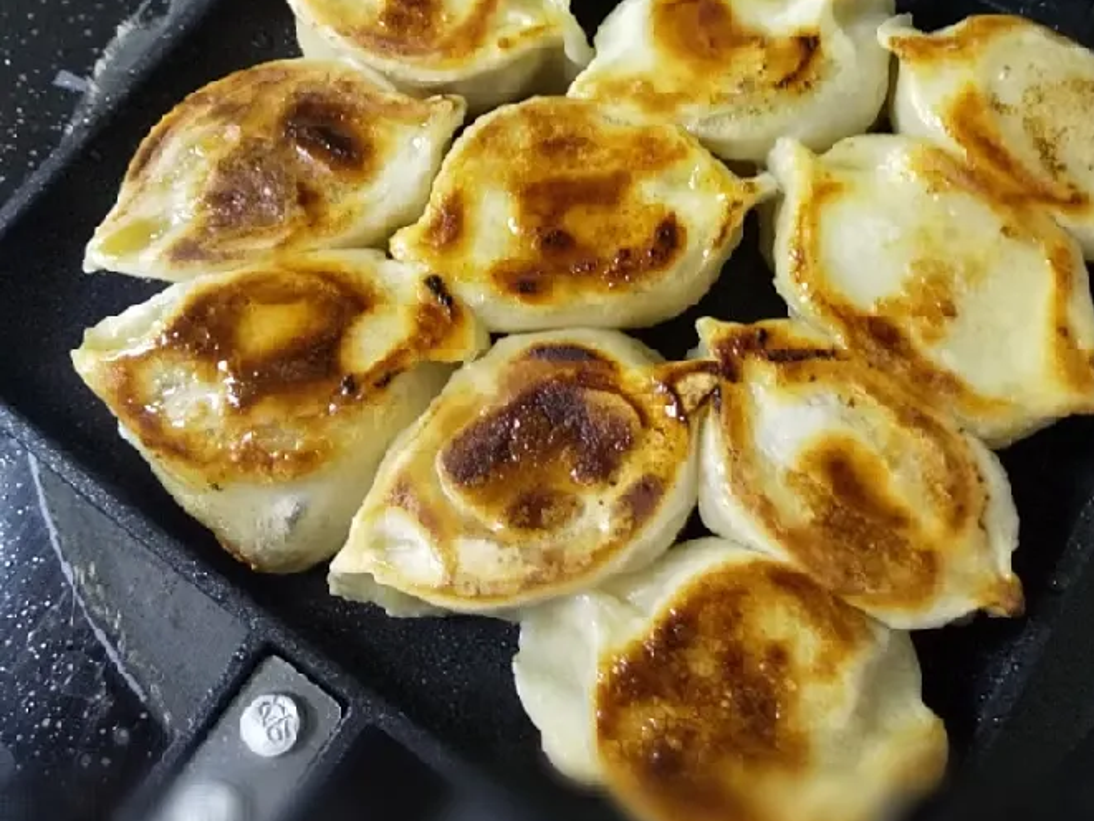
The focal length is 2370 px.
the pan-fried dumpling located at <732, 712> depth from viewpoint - 34.7 cm
